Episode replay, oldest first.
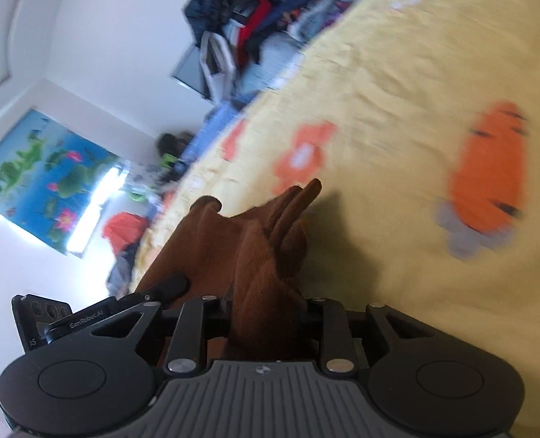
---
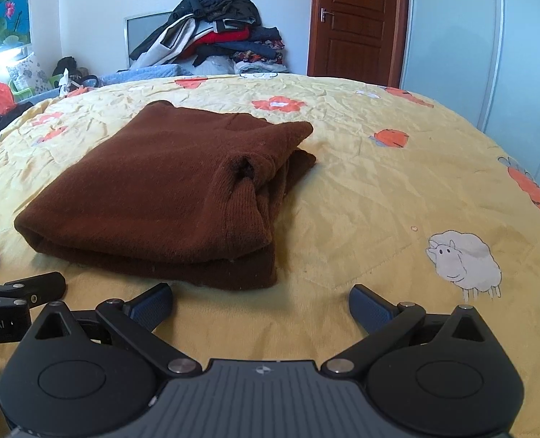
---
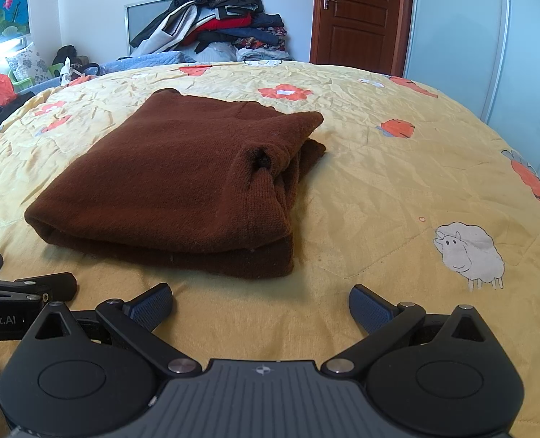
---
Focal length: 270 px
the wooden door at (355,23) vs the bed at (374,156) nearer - the bed
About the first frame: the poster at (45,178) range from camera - 188.8 cm
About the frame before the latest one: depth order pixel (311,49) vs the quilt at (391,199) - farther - pixel (311,49)
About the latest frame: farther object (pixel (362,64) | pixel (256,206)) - pixel (362,64)
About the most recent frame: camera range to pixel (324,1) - 175.7 cm
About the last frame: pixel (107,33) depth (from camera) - 183.8 cm
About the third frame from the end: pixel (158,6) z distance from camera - 164.4 cm
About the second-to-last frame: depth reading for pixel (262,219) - 13.1 cm
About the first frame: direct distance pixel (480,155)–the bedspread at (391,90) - 11.7 cm
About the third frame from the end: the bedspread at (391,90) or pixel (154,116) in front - the bedspread at (391,90)
